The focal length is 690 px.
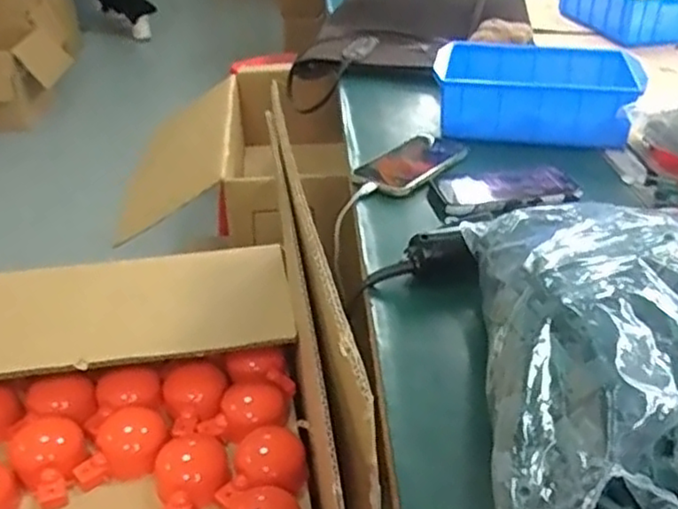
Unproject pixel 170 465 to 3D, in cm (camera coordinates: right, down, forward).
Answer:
(-14.2, 17.8, 58.4)

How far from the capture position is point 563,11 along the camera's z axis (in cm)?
139.7

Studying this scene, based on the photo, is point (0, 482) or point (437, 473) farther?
point (0, 482)

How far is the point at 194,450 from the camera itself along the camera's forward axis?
0.597 m

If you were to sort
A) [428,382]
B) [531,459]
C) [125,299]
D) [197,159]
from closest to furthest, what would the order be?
1. [531,459]
2. [428,382]
3. [125,299]
4. [197,159]

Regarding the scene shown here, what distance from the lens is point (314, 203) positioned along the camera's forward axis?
97.1 cm

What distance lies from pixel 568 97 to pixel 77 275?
1.941 feet

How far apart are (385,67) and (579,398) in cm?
78.2

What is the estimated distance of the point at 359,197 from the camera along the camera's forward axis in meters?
0.730

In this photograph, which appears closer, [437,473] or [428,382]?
[437,473]

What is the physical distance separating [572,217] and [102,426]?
17.41 inches

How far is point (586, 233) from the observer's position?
1.532ft

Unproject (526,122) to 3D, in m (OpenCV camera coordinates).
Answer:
(0.226, -0.158, 0.819)

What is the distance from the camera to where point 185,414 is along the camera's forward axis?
25.28 inches

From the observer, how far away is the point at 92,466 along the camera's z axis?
0.601 m

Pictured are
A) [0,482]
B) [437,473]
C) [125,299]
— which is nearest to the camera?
[437,473]

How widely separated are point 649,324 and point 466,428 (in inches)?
5.40

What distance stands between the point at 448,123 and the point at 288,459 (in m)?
0.466

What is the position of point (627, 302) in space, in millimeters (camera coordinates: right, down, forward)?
(162, 27, 381)

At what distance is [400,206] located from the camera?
724 millimetres

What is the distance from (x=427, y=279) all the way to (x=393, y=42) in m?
0.612

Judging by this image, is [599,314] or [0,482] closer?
[599,314]

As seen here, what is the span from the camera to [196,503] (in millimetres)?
567
